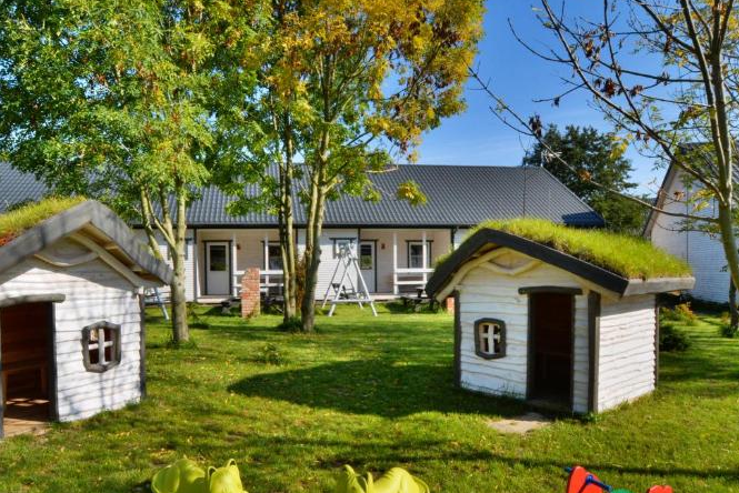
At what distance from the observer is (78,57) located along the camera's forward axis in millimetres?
11287

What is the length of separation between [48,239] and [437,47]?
11.5 metres

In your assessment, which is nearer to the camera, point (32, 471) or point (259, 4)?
point (32, 471)

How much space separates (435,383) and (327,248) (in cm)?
1545

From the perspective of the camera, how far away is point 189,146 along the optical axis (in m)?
11.6

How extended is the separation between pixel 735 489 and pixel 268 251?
20.9 m

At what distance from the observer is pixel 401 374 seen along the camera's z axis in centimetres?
1054

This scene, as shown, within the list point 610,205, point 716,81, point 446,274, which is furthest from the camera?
point 610,205

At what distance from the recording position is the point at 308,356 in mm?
12288

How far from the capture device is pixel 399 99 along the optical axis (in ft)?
51.0

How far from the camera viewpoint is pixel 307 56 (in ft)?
47.8

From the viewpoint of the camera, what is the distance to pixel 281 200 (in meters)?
17.4

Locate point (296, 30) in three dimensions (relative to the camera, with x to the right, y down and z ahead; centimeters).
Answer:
(-188, -536, 1396)

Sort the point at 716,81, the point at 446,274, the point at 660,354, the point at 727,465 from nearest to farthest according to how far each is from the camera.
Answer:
the point at 716,81
the point at 727,465
the point at 446,274
the point at 660,354

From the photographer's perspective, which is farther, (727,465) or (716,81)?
(727,465)

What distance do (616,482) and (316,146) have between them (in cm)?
1245

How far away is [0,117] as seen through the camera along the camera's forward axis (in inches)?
491

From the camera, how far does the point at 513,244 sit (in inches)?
318

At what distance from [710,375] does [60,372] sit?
1107 centimetres

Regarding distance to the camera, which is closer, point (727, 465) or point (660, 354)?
point (727, 465)

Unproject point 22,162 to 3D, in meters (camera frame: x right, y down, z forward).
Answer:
(-7.55, -1.83, 11.46)

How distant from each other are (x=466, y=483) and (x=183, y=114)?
9.03 metres

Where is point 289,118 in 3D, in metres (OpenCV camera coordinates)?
(-2.34, -3.66, 15.90)
